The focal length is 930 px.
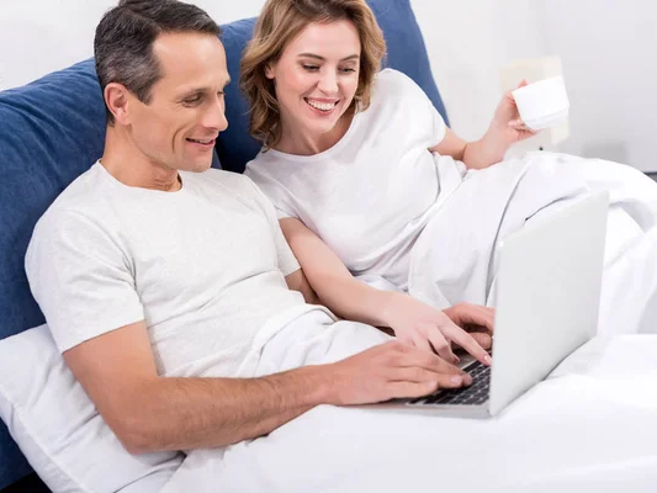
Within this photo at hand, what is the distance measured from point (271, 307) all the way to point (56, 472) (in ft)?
1.45

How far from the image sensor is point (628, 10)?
408 cm

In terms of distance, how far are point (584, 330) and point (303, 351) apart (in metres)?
0.45

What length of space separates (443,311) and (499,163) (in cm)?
54

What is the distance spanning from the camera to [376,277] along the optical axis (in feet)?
6.45

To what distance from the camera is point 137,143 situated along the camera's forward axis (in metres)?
1.52

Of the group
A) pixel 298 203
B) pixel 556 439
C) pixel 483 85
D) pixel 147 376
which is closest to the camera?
pixel 556 439

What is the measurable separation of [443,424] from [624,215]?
2.98ft

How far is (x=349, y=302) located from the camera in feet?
5.85

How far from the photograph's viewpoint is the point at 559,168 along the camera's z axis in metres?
2.03

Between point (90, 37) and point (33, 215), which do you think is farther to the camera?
point (90, 37)

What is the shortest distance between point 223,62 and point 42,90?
1.13ft

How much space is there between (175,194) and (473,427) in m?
0.68

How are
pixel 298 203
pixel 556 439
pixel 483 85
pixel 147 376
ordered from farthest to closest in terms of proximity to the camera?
pixel 483 85 → pixel 298 203 → pixel 147 376 → pixel 556 439

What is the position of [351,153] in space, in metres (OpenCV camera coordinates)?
(0.05, -0.20, 2.02)

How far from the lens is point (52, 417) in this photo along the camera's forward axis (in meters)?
1.36

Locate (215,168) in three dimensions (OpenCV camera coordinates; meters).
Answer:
(-0.23, -0.16, 1.88)

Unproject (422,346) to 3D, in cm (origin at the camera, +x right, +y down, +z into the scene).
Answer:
(16, 17, 155)

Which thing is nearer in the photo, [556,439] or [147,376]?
[556,439]

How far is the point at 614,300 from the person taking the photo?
5.21 feet

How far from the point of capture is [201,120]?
1.55 m

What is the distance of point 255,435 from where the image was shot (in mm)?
1367

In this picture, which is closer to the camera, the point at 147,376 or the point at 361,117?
the point at 147,376
